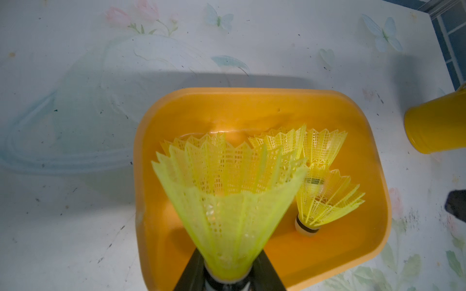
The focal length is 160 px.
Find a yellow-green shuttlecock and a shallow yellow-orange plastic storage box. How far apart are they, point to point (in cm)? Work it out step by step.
Yellow-green shuttlecock: at (329, 197), depth ≈ 18.6 cm
Shallow yellow-orange plastic storage box: at (241, 111), depth ≈ 17.2 cm
Offset across the image ≈ 13.4 cm
Depth offset = 18.6 - 17.2 = 1.4 cm
Distance = √(offset across the image² + depth offset²) = √(13.4² + 1.4²) = 13.5 cm
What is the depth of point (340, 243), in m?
0.184
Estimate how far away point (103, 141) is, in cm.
16.8
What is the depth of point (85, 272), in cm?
14.7
